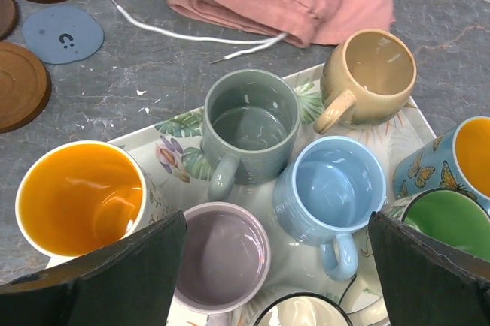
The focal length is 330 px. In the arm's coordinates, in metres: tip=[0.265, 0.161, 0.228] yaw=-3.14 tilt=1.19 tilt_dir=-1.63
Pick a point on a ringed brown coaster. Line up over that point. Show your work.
Ringed brown coaster: at (5, 75)
Going straight down, the gripper lands at: (248, 253)
Offset right in the image ≈ -0.278 m
Offset up in the image ≈ 0.190 m
Image right, in the arm's axes = (cos(yaw), sin(yaw)) = (cos(-3.14), sin(-3.14)) = (-1.000, -0.002)
Image up, in the arm's axes = (-sin(yaw), cos(yaw)) = (0.002, -1.000)
Move = offset right × image right + offset up × image up = -0.278 × (-1.000, -0.002) + 0.190 × (0.002, -1.000) = (0.278, -0.189) m
New position = tip + move = (0.265, 0.161) + (0.278, -0.189) = (0.543, -0.028) m
Distance to move = √(0.278² + (-0.189)²) = 0.336 m
Already lined up (within 0.02 m)? 0.336 ≥ 0.02, so no
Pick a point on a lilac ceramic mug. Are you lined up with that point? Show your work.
Lilac ceramic mug: at (224, 266)
Going straight down, the gripper lands at: (248, 253)
Offset right in the image ≈ -0.024 m
Offset up in the image ≈ -0.013 m
Image right, in the arm's axes = (cos(yaw), sin(yaw)) = (cos(-3.14), sin(-3.14)) = (-1.000, -0.002)
Image up, in the arm's axes = (-sin(yaw), cos(yaw)) = (0.002, -1.000)
Move = offset right × image right + offset up × image up = -0.024 × (-1.000, -0.002) + (-0.013) × (0.002, -1.000) = (0.024, 0.013) m
New position = tip + move = (0.265, 0.161) + (0.024, 0.013) = (0.289, 0.174) m
Distance to move = √(0.024² + 0.013²) = 0.027 m
Lined up (within 0.02 m)? 0.027 ≥ 0.02, so no
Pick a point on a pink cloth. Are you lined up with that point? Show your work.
Pink cloth: at (320, 22)
Going straight down, the gripper lands at: (248, 253)
Offset right in the image ≈ 0.078 m
Offset up in the image ≈ 0.283 m
Image right, in the arm's axes = (cos(yaw), sin(yaw)) = (cos(-3.14), sin(-3.14)) = (-1.000, -0.002)
Image up, in the arm's axes = (-sin(yaw), cos(yaw)) = (0.002, -1.000)
Move = offset right × image right + offset up × image up = 0.078 × (-1.000, -0.002) + 0.283 × (0.002, -1.000) = (-0.077, -0.283) m
New position = tip + move = (0.265, 0.161) + (-0.077, -0.283) = (0.188, -0.122) m
Distance to move = √((-0.077)² + (-0.283)²) = 0.293 m
Lined up (within 0.02 m)? 0.293 ≥ 0.02, so no
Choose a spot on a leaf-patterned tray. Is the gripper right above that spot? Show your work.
Leaf-patterned tray: at (162, 146)
Going straight down, the gripper lands at: (248, 253)
Offset right in the image ≈ -0.101 m
Offset up in the image ≈ 0.119 m
Image right, in the arm's axes = (cos(yaw), sin(yaw)) = (cos(-3.14), sin(-3.14)) = (-1.000, -0.002)
Image up, in the arm's axes = (-sin(yaw), cos(yaw)) = (0.002, -1.000)
Move = offset right × image right + offset up × image up = -0.101 × (-1.000, -0.002) + 0.119 × (0.002, -1.000) = (0.101, -0.119) m
New position = tip + move = (0.265, 0.161) + (0.101, -0.119) = (0.366, 0.042) m
Distance to move = √(0.101² + (-0.119)²) = 0.156 m
Lined up (within 0.02 m)? 0.156 ≥ 0.02, so no
